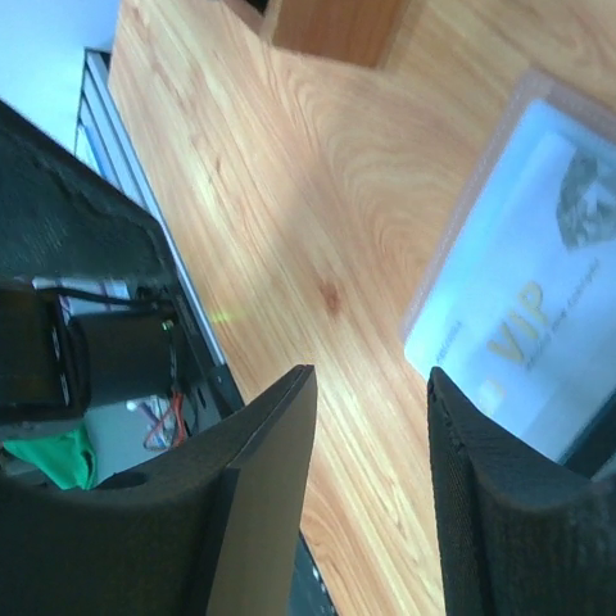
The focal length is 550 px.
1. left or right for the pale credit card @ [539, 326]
Right
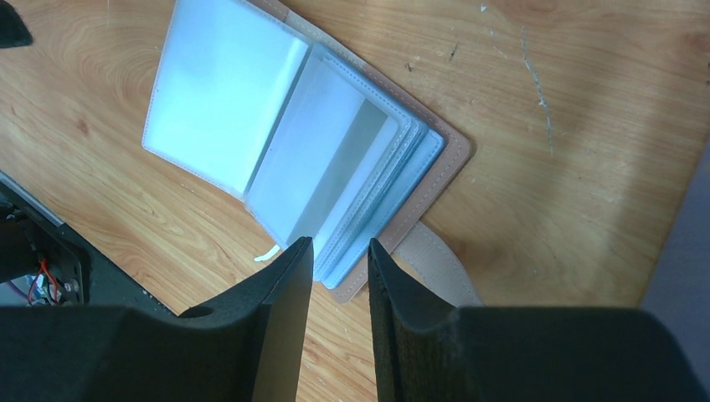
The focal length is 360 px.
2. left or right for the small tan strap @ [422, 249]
Right
